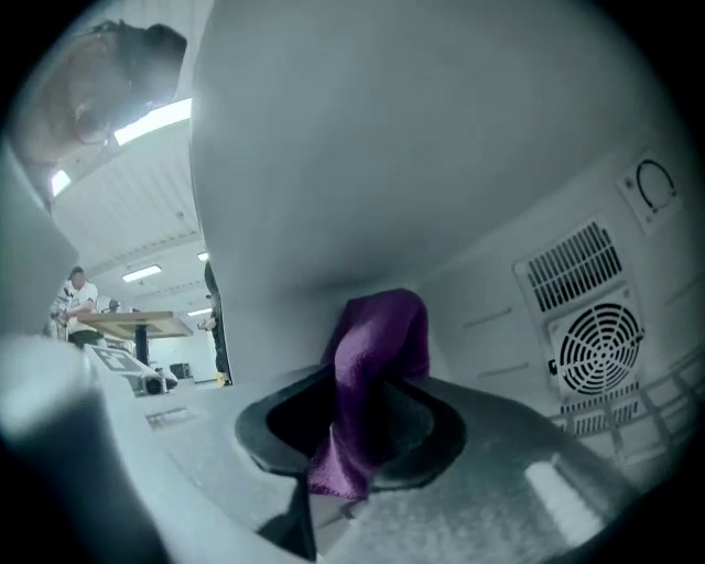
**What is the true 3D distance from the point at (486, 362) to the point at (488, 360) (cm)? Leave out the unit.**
0.3

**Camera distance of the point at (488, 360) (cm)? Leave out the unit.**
13.8

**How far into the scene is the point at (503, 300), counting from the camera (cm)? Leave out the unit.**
13.0

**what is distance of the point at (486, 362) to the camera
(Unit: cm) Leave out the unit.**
13.9

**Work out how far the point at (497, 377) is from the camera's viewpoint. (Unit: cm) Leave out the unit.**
12.9

